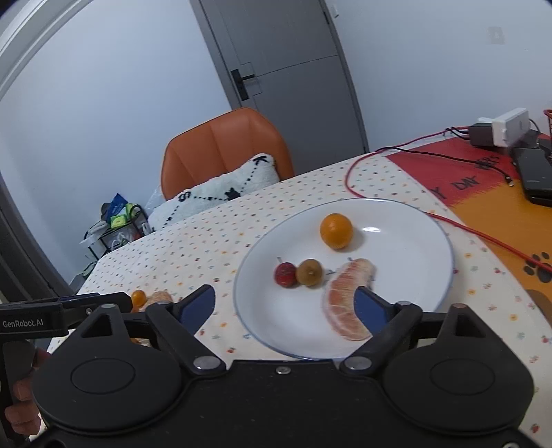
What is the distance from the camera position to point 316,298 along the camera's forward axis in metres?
0.240

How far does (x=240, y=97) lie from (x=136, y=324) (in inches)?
70.92

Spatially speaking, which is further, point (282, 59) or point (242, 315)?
point (282, 59)

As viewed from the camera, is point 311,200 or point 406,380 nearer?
point 406,380

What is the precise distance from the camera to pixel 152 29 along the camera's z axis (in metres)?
1.242

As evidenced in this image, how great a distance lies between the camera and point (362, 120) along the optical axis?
1744 mm

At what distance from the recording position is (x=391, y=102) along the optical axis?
1.208 metres

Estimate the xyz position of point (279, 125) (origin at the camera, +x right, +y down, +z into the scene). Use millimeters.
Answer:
(-26, -723, 1733)

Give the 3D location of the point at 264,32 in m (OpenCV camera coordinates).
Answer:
(-0.126, -1.324, 1.379)

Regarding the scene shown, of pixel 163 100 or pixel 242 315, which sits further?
pixel 163 100

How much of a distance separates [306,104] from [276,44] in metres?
0.497

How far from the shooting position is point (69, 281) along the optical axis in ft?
7.104

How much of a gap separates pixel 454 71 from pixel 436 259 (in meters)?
0.857

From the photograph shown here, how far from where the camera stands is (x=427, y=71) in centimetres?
77.4

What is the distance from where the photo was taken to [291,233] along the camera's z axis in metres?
0.304

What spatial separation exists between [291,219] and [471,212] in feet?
0.769

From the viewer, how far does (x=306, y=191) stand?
0.455 meters
